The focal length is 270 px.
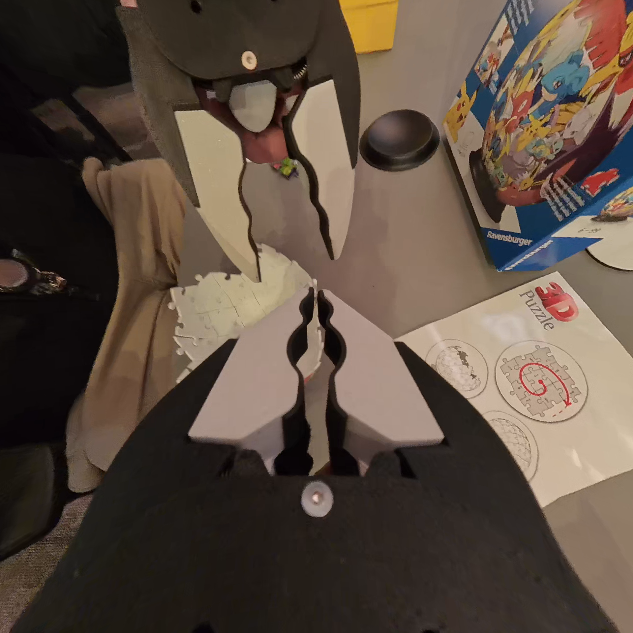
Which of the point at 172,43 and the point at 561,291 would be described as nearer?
the point at 172,43

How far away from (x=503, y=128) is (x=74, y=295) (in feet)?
1.402

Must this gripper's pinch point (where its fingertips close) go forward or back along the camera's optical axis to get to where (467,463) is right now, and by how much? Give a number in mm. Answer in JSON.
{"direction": "back", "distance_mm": 93}

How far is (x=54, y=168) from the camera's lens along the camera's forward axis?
0.301m

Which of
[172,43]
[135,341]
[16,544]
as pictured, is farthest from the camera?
[135,341]

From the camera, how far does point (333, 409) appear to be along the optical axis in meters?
0.072

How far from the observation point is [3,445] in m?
0.241

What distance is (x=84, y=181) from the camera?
35.7 cm

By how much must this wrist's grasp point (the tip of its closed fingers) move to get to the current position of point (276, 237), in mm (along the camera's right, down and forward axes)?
(-46, -76, 154)

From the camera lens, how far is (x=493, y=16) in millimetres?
361

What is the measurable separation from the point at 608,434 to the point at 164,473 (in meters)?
0.290

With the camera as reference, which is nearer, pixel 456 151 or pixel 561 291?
pixel 561 291

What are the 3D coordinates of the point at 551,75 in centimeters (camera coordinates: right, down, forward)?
(16.2, -16.6, 18.3)

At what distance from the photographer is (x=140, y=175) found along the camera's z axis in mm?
367

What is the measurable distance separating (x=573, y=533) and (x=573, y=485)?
0.099ft

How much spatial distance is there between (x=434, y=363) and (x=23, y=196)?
411 mm

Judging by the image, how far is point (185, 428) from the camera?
2.59 inches

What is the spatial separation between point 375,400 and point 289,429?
0.025 metres

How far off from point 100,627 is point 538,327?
0.293m

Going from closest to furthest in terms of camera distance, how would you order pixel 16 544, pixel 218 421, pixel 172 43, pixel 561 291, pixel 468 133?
pixel 218 421 < pixel 172 43 < pixel 16 544 < pixel 561 291 < pixel 468 133

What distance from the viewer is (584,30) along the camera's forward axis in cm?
16.2

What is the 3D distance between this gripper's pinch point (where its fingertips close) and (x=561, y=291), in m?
0.230

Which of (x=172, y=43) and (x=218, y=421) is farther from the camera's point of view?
(x=172, y=43)

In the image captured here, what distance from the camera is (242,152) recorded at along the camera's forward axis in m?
0.132

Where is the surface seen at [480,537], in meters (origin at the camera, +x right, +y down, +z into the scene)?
(0.028, 0.038, 0.045)

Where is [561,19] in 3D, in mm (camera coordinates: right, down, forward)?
(161, -195, 174)

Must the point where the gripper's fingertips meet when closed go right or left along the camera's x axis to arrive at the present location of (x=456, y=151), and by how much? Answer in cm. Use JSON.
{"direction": "right", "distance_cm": 14.7}
